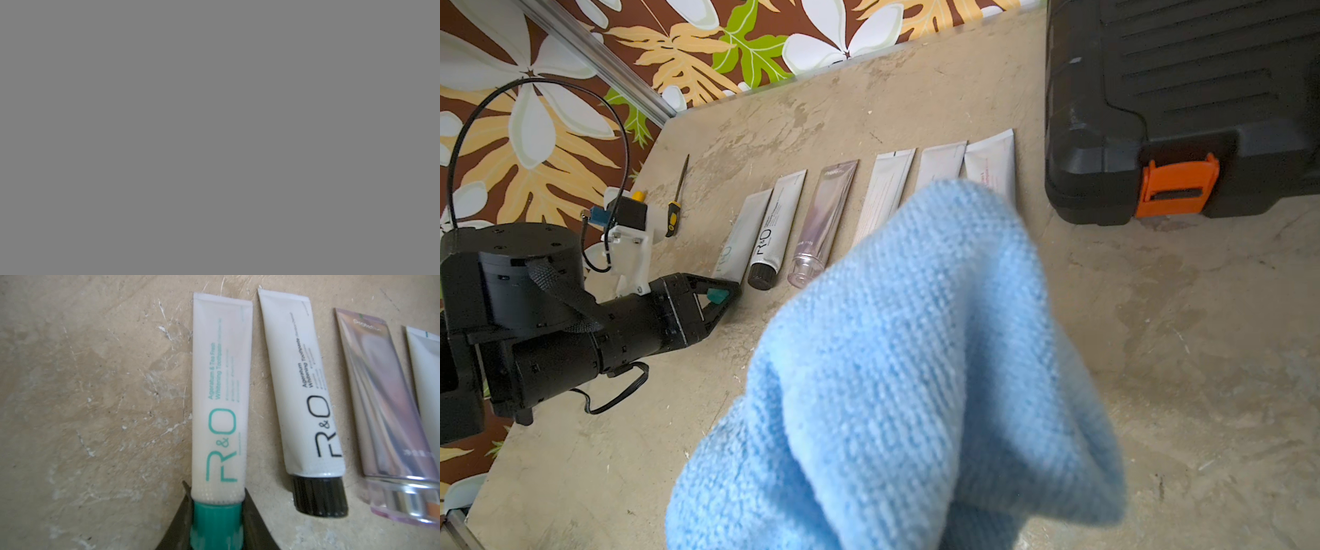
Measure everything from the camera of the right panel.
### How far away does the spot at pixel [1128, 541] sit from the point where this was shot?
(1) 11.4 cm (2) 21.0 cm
2

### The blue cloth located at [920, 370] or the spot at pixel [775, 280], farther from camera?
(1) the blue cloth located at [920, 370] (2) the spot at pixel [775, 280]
2

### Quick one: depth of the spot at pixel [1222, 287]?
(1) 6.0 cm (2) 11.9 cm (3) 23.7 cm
3

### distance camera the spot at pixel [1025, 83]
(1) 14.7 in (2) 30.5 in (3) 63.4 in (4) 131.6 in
1

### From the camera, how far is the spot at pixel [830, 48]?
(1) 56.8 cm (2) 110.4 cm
1

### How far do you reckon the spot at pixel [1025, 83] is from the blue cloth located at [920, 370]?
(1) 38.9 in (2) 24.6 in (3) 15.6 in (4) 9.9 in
3

